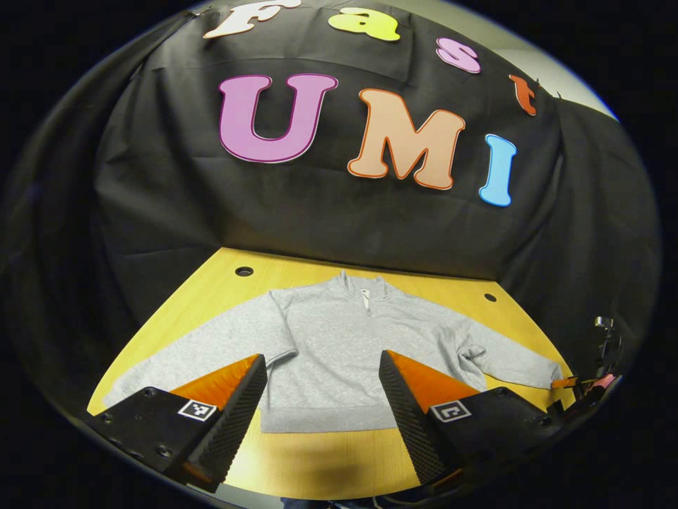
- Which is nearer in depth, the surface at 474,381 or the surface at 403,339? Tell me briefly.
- the surface at 474,381
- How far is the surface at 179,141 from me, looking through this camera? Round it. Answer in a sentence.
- The surface at 179,141 sits about 44 cm away.
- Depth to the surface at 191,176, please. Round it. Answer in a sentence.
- Its depth is about 51 cm.
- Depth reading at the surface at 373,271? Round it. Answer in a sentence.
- It's roughly 71 cm from the lens.
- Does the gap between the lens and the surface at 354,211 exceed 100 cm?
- No
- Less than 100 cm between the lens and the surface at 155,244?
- Yes
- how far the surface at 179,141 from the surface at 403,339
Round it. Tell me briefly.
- Roughly 82 cm.
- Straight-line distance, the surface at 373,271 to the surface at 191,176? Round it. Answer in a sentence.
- I'd say 65 cm.
